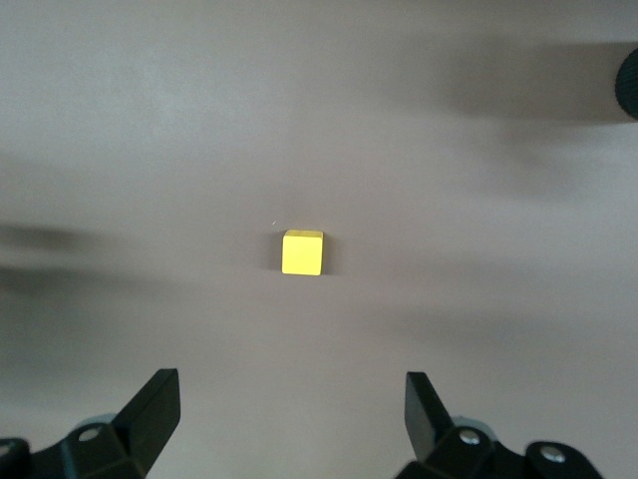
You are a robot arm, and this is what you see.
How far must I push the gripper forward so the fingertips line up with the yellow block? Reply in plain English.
Still 32.6 centimetres.

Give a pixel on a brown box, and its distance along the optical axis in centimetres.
I can't find the brown box in this picture.

